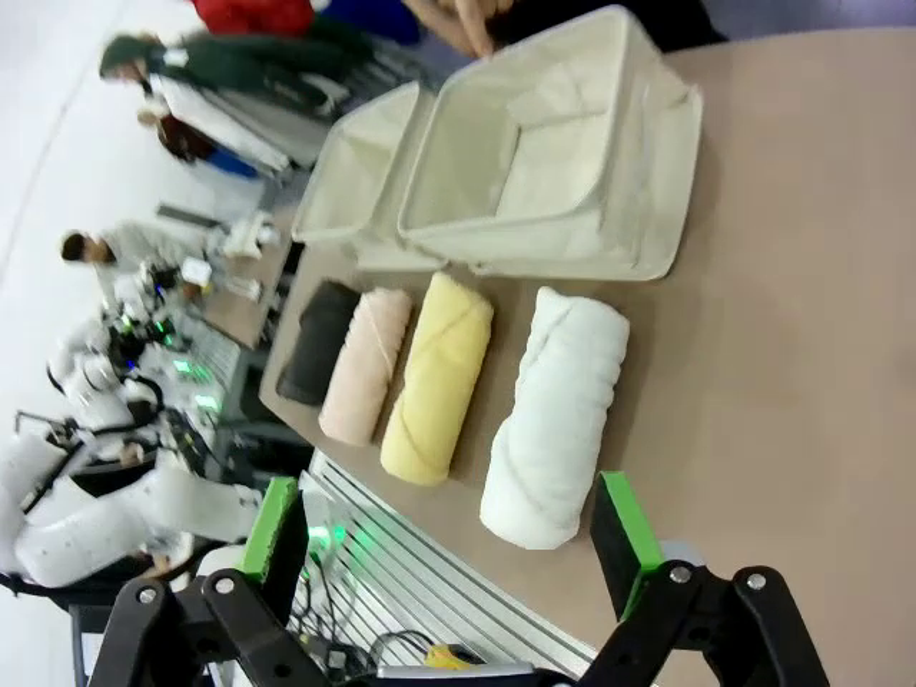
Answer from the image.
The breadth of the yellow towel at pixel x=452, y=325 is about 0.072 m.
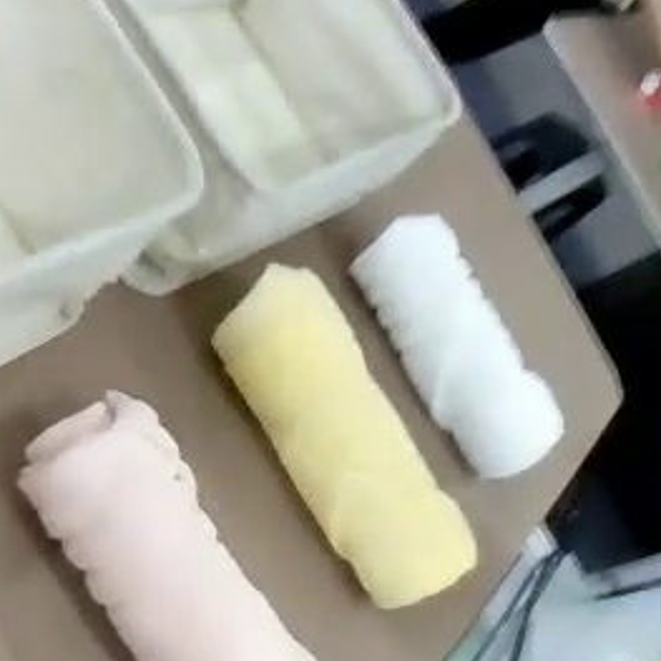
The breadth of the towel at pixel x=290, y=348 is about 0.073 m.
